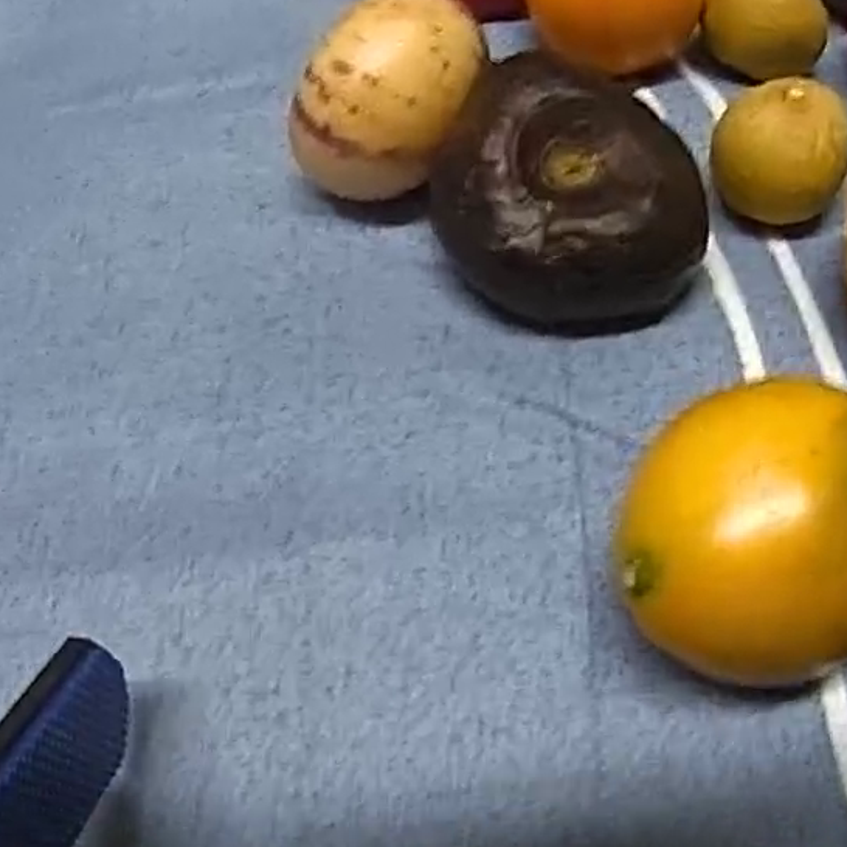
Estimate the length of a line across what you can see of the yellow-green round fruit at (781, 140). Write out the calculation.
Physical size ≈ 2.7 cm
Endpoints: (781, 79), (781, 227)
Size in the image = 227 - 79 = 148 px
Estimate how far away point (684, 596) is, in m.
0.102
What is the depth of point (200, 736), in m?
0.118
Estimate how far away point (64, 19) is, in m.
0.222
